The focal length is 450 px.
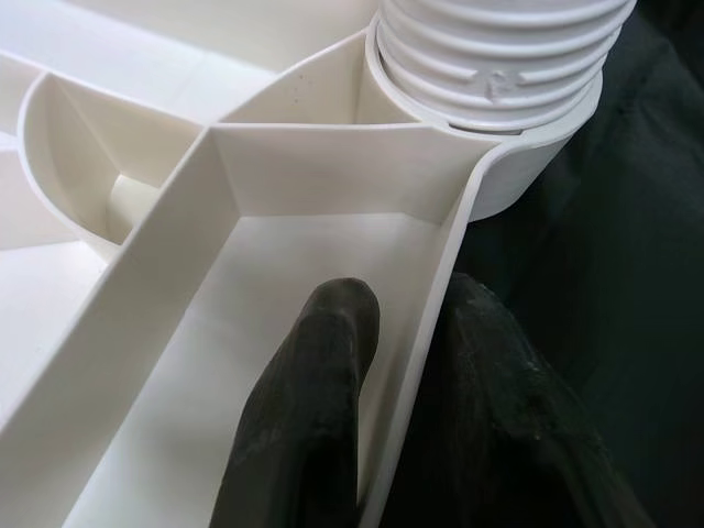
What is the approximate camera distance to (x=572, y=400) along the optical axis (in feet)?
0.199

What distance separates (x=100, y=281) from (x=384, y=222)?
78 mm

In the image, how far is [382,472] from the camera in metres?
0.065

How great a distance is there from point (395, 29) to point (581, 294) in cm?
8.4

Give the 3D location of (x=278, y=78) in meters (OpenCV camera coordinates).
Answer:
(-0.020, -0.048, 0.114)

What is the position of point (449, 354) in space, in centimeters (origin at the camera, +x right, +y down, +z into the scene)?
(1.6, 1.6, 7.7)

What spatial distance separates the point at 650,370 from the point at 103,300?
13.1 centimetres

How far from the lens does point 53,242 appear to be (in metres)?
0.149

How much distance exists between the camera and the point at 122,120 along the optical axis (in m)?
0.126

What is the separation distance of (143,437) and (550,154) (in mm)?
125

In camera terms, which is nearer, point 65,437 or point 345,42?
point 65,437

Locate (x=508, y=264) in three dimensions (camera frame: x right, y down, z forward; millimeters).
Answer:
(44, 0, 128)

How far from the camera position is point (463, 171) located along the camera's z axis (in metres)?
0.109

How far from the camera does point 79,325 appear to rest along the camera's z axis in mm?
89

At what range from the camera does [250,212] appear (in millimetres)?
144

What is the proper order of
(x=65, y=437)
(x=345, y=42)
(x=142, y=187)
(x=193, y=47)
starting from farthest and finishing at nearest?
1. (x=193, y=47)
2. (x=142, y=187)
3. (x=345, y=42)
4. (x=65, y=437)

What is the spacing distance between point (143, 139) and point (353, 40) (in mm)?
67

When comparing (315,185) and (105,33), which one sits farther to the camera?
(105,33)

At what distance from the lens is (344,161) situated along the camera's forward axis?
11.5 cm

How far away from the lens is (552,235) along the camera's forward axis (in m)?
0.132

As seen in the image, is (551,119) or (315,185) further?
(315,185)

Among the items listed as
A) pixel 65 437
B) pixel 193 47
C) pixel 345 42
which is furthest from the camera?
pixel 193 47

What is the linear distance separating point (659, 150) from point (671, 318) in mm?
62
